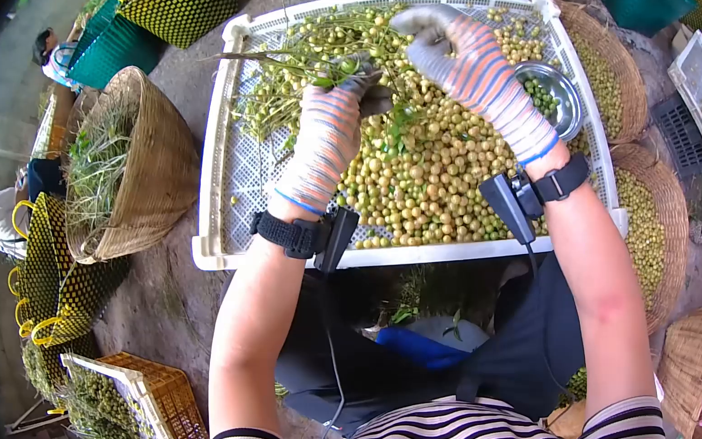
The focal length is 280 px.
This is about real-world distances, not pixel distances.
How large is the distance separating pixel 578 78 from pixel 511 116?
46.4 centimetres

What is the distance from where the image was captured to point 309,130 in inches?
9.04

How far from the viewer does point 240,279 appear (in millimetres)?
239

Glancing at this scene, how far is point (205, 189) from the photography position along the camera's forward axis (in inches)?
19.75

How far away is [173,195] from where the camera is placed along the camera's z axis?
0.700 meters

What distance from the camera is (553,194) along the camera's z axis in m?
0.193

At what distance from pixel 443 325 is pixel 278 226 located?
44.5cm

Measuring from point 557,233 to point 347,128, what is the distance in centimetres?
21.8

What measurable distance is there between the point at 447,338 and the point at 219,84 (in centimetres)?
75.5

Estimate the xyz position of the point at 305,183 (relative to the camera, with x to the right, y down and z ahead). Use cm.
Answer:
(-3.9, -3.0, 23.3)

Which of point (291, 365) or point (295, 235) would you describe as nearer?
point (295, 235)

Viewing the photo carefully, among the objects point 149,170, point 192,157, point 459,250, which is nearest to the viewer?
point 459,250

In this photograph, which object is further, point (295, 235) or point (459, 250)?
point (459, 250)

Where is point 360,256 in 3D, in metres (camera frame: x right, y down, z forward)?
(0.015, 0.057, 0.432)

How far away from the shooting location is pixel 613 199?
35.8 cm

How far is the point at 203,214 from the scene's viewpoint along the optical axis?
0.497 metres

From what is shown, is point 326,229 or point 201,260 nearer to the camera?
point 326,229

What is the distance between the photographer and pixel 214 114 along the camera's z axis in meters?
0.527

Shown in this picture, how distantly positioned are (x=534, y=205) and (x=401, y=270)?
537mm

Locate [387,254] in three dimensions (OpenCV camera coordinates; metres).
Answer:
(0.056, 0.053, 0.423)

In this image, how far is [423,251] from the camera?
16.28 inches

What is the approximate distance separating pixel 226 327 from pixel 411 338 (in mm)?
399

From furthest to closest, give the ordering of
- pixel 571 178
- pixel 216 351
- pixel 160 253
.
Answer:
1. pixel 160 253
2. pixel 216 351
3. pixel 571 178
